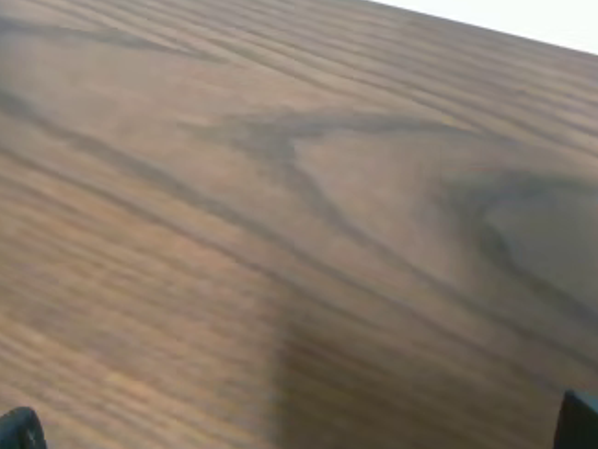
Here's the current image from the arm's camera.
<question>how far away is the surface at <2, 280> from the surface at <21, 148>
(Unit: cm)</question>
<answer>6.7 cm</answer>
<question>Work out how far the surface at <271, 438> is from the camera's viewpoint. (Unit: cm)</question>
<answer>19.1 cm</answer>
<question>nearer the camera? the surface at <311, 94> or the surface at <271, 297></question>
<answer>the surface at <271, 297></answer>
<question>Quick sanity check: the surface at <2, 280> more than 30 cm out from the camera? Write 1 for yes and 0 for no.</question>
<answer>0</answer>
<question>Does the surface at <21, 148> lie beyond 60 cm of the camera? Write 1 for yes and 0 for no.</question>
<answer>0</answer>
<question>Please report the distance between the lens and the surface at <411, 120>. (Unit: cm)</question>
<answer>26.1 cm</answer>
